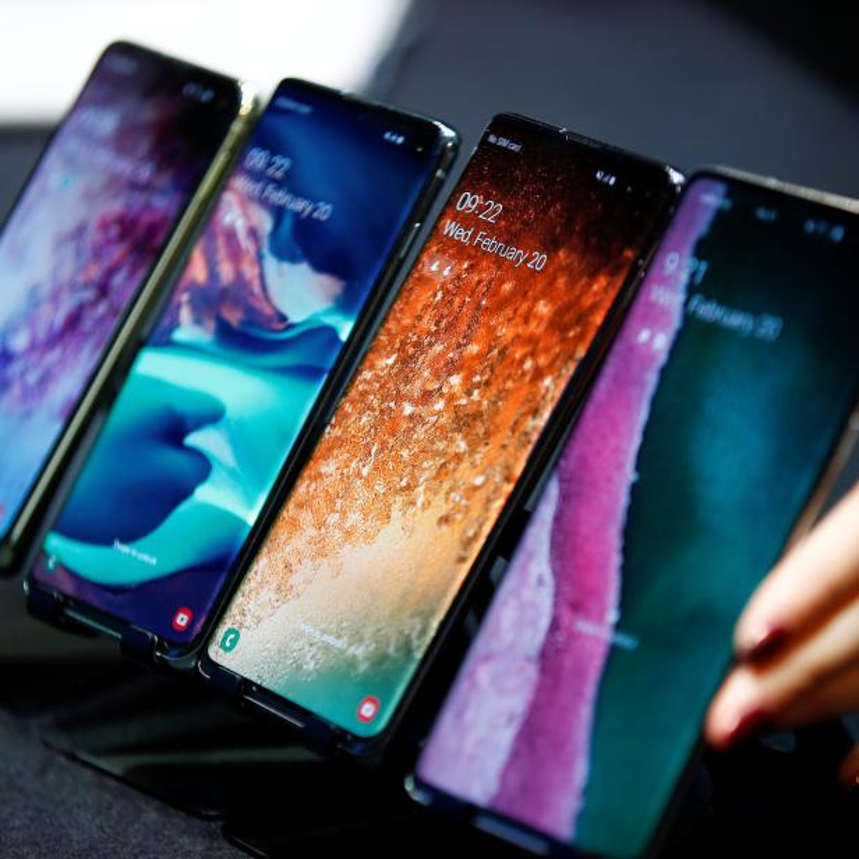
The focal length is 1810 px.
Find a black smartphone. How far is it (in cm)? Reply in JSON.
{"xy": [435, 432], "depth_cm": 39.6}
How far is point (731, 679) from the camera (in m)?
0.349
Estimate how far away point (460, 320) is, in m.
0.403
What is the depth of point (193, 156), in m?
0.458
